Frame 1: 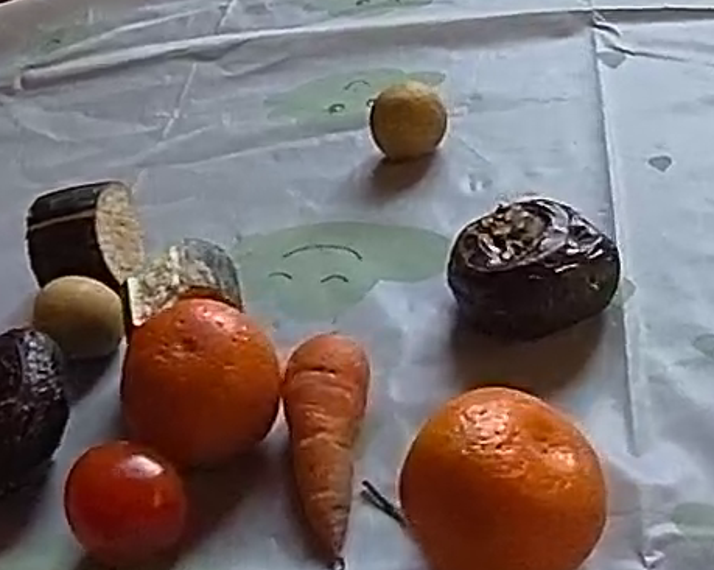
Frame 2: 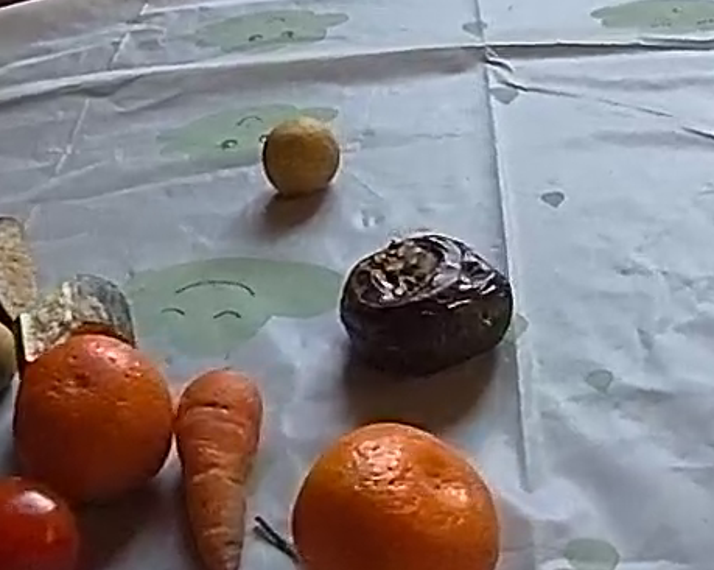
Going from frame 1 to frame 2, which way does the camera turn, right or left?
right
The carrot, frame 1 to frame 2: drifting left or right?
left
